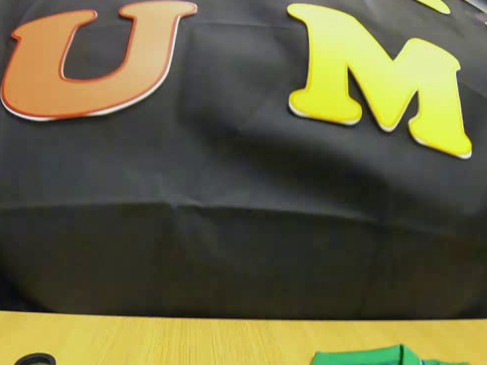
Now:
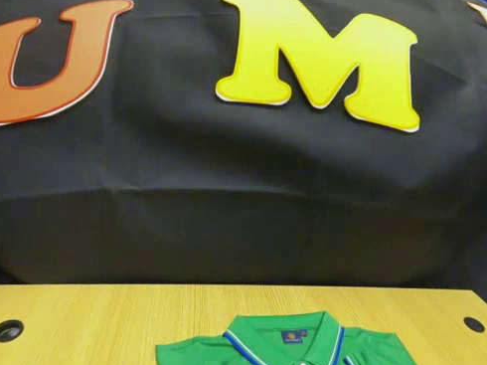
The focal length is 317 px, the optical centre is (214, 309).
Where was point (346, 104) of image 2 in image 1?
[410, 128]
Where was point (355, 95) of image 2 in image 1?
[417, 119]
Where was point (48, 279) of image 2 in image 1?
[81, 308]
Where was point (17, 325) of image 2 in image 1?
[46, 360]
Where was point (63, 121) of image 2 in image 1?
[118, 122]
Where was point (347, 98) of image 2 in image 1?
[411, 122]
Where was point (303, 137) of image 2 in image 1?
[375, 160]
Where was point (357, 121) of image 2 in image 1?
[420, 146]
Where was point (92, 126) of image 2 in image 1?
[152, 131]
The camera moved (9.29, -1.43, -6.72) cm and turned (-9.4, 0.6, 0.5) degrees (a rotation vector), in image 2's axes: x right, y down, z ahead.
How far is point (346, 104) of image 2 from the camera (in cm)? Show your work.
Same point in image 1: (410, 128)
Lens distortion: too large to triangulate
Estimated depth ≈ 35.8 cm
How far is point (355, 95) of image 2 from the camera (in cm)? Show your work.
Same point in image 1: (417, 119)
Lens distortion: too large to triangulate
Estimated depth ≈ 34.6 cm
